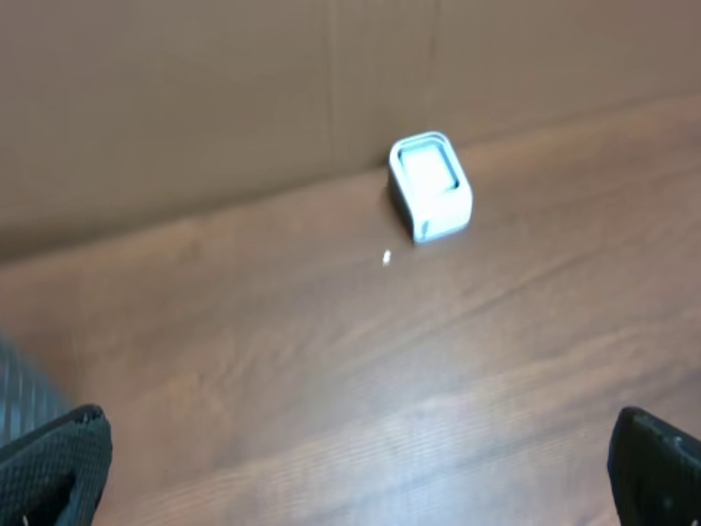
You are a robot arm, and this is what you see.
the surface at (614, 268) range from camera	0.651 m.
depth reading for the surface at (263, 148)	0.672 m.
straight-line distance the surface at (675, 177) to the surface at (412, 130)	0.425 m.
